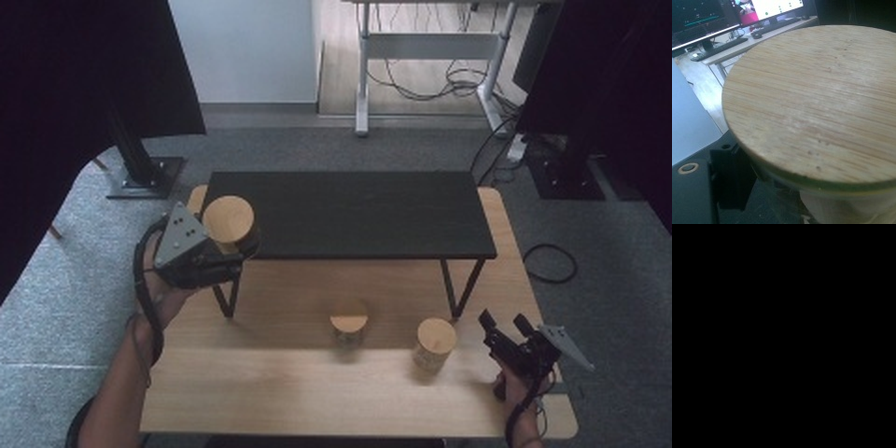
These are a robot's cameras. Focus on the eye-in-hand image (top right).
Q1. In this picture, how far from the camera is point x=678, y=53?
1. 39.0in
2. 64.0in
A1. 2. 64.0in

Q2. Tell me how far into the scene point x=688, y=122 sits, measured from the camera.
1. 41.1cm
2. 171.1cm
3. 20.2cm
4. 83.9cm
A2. 2. 171.1cm

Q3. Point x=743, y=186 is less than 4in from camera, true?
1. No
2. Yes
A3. 2. Yes

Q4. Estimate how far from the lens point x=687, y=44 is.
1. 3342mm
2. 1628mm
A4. 2. 1628mm

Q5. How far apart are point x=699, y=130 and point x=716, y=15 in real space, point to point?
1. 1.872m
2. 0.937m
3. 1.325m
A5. 2. 0.937m

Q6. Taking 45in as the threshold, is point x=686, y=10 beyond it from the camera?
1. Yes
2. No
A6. 1. Yes

